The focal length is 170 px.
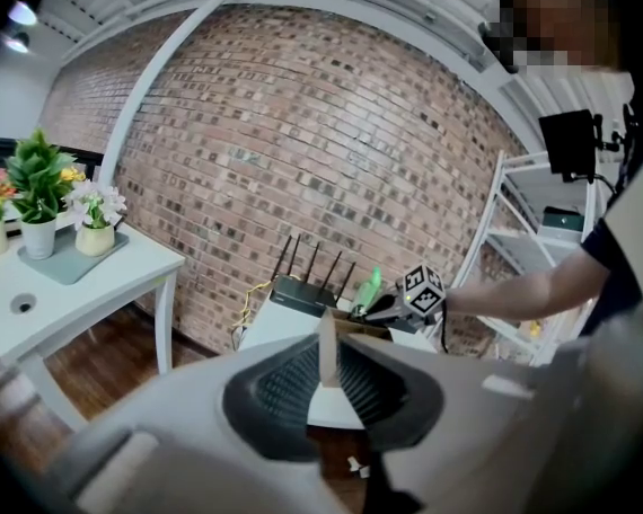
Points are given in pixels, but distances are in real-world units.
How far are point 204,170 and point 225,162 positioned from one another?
0.111 m

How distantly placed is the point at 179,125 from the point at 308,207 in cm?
82.6

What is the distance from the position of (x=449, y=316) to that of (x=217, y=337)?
1.415 m

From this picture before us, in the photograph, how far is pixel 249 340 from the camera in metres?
0.350

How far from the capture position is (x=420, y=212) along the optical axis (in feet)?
2.491

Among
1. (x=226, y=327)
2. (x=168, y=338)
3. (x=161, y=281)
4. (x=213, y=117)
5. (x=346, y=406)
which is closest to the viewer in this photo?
(x=346, y=406)

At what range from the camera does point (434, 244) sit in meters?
0.798

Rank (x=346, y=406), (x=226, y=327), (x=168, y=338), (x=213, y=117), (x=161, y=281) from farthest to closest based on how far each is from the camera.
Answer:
(x=226, y=327), (x=213, y=117), (x=168, y=338), (x=161, y=281), (x=346, y=406)

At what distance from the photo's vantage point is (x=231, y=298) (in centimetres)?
80.0

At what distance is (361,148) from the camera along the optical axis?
0.679m

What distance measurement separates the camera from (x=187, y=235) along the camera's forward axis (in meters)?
0.710

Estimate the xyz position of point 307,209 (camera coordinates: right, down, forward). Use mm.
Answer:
(-62, -212, 729)

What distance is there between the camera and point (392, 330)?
2.273ft

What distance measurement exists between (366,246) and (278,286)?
1.459ft

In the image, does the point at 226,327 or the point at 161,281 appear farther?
the point at 226,327

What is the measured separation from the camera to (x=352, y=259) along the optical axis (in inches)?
31.24

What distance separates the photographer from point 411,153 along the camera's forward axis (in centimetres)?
69.1

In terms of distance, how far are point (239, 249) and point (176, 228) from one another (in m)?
0.372

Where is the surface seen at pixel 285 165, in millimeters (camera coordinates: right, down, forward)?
(-155, -403, 678)

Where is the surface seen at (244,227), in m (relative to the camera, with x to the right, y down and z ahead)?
(-0.352, -0.135, 0.726)

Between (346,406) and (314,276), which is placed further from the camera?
(314,276)

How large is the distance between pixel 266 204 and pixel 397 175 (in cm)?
62.1
